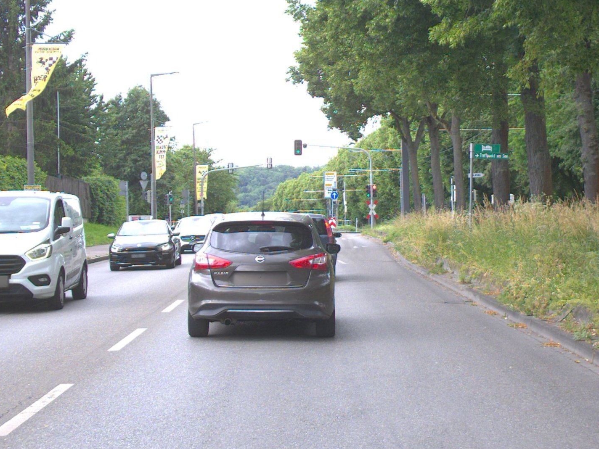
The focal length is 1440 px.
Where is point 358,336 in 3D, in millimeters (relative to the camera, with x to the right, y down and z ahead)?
(735, 1373, 17859)

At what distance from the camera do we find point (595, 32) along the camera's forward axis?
2521 centimetres

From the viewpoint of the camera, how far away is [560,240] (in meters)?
23.9

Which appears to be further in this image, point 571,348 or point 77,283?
point 77,283

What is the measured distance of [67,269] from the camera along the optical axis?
77.4 ft

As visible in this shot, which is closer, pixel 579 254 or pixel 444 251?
pixel 579 254

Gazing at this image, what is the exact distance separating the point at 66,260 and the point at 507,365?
11016 mm

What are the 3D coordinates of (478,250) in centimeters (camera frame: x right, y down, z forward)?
(371, 54, 2991)

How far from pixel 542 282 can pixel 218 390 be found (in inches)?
401

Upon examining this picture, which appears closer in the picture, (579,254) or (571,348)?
(571,348)

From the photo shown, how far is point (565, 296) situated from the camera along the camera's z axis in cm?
1957

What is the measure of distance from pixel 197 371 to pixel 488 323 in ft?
22.4

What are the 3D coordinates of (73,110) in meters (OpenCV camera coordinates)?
(-12.28, -6.17, 78.47)

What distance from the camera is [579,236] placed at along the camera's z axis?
24221 mm

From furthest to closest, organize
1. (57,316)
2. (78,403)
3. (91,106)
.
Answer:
(91,106)
(57,316)
(78,403)

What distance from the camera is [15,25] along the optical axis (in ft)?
248

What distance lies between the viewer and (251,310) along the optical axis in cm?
1638

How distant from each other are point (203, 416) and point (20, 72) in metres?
67.3

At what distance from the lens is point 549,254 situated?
2322 cm

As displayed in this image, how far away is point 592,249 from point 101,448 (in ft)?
41.3

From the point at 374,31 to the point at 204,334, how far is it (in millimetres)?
19378

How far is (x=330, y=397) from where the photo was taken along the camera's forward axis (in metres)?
12.0

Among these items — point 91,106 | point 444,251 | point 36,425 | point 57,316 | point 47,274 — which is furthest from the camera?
point 91,106
